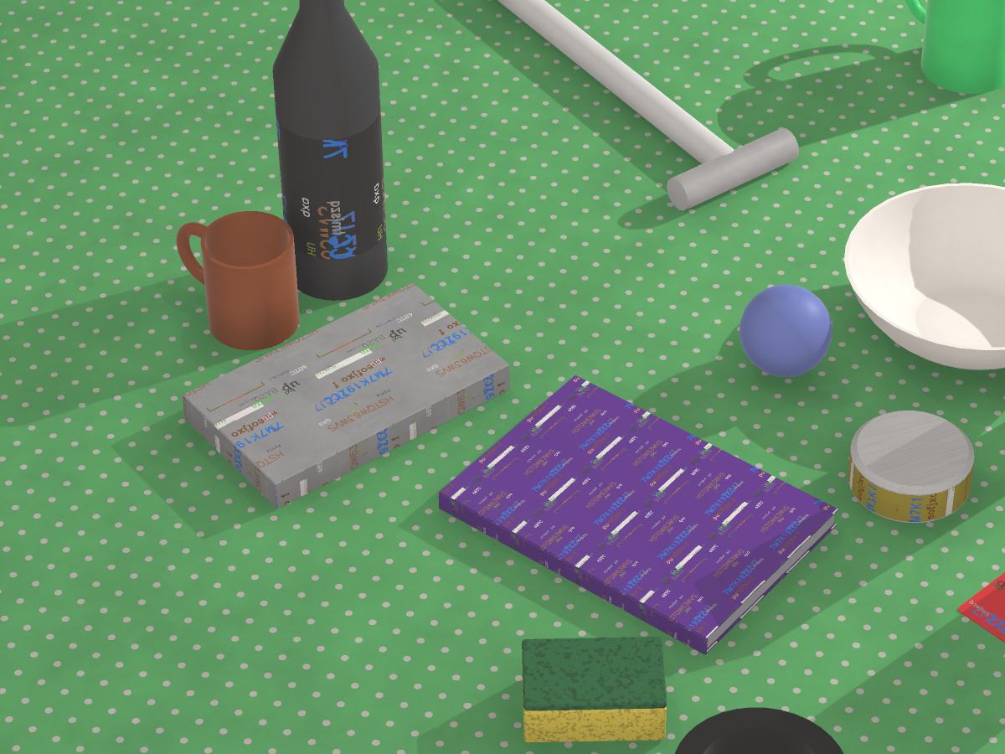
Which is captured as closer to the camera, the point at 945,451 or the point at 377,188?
the point at 945,451

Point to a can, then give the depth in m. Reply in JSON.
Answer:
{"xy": [910, 467], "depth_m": 2.095}

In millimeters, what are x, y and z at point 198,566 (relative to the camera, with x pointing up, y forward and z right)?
(-129, 2080, -206)

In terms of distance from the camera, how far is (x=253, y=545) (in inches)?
82.47

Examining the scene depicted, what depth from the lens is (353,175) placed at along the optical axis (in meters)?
2.22

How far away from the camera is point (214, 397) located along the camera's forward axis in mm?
2173

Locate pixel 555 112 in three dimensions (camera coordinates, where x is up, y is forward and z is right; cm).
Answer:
(21.3, 246.4, 4.3)

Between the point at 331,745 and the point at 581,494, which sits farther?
the point at 581,494

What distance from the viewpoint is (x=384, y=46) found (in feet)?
8.32

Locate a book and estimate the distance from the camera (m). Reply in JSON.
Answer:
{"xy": [639, 513], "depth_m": 2.093}

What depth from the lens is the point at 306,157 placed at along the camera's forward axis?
2.21m

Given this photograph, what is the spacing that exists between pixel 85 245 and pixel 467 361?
0.34 meters

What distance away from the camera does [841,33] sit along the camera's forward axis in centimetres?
254.3

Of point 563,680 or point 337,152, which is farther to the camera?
point 337,152

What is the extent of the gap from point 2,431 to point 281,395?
202 millimetres

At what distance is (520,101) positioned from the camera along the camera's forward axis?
247.6 centimetres

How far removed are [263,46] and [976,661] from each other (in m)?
0.87

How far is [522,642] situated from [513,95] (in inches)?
25.46

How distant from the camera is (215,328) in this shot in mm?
2251
